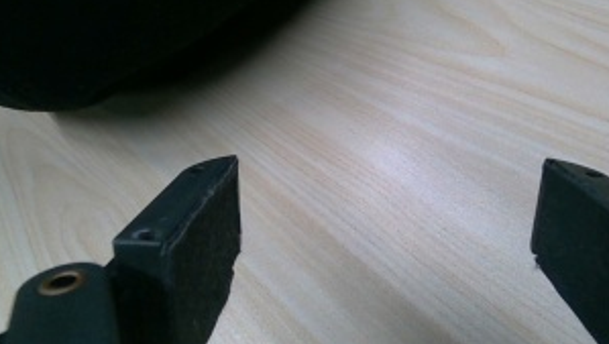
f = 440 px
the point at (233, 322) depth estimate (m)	0.15
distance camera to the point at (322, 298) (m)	0.15
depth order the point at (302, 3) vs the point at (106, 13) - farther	point at (302, 3)
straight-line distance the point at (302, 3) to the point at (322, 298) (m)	0.16
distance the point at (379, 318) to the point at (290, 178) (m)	0.07
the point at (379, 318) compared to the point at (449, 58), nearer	point at (379, 318)
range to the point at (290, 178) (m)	0.18
